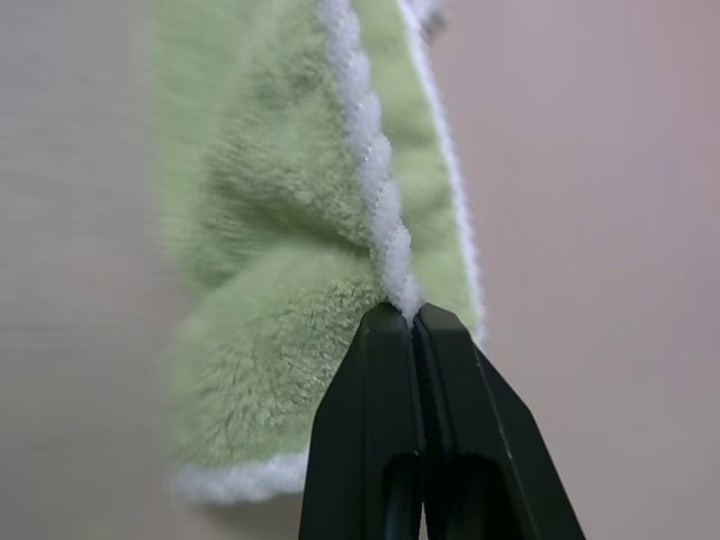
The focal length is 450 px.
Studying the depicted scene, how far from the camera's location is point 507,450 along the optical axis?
0.06m

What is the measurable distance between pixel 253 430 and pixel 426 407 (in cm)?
5.2

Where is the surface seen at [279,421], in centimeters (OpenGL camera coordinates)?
(-1.7, -3.5, -10.2)

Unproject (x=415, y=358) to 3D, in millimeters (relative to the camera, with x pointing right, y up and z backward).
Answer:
(11, -15, -77)

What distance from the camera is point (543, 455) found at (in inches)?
2.40

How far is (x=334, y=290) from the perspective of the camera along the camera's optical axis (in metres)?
0.10

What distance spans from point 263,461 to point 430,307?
5.2 cm

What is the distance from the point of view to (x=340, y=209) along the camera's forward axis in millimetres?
103

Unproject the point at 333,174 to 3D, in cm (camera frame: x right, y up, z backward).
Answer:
(-0.5, 2.2, -10.4)

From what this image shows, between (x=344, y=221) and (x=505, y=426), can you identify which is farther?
(x=344, y=221)

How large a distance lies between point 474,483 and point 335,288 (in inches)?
2.10

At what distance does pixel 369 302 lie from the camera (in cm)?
9.8

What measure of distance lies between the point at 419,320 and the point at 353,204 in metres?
0.03

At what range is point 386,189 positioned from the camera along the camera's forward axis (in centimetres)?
9.0

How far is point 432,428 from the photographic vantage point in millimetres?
65

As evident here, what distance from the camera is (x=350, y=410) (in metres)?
0.07

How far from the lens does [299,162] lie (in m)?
0.11

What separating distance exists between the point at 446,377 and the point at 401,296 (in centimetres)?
2.2

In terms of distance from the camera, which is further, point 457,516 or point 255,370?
point 255,370
